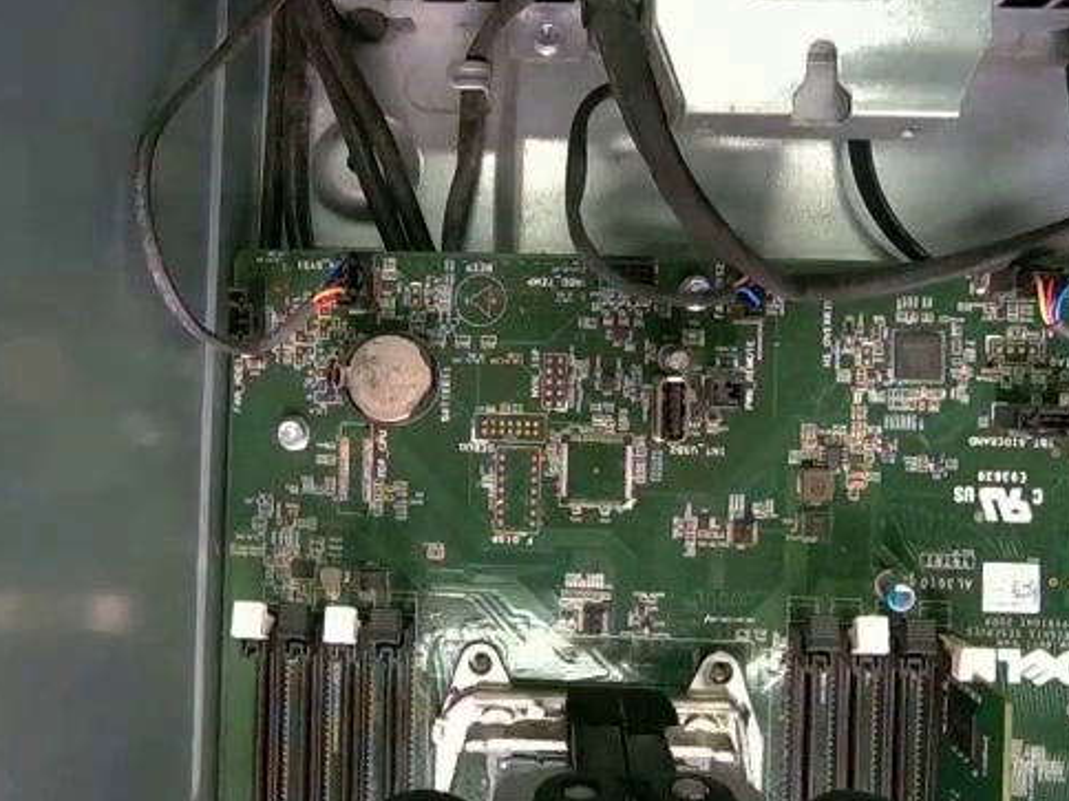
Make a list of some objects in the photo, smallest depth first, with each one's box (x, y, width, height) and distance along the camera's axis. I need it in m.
1. black USB port: [652, 375, 39, 69]; 0.193 m
2. black RAM slot: [848, 655, 47, 139]; 0.198 m
3. black cable: [846, 139, 84, 121]; 0.208 m
4. black cable: [563, 86, 175, 221]; 0.212 m
5. black cable: [298, 13, 113, 239]; 0.218 m
6. black cable: [256, 13, 36, 236]; 0.222 m

